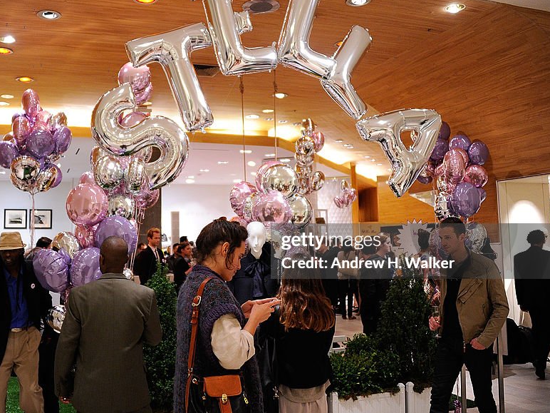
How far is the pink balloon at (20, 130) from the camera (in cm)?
593.4
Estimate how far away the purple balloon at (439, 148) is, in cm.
757.0
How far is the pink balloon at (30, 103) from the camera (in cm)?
604.3
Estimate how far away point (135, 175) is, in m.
4.746
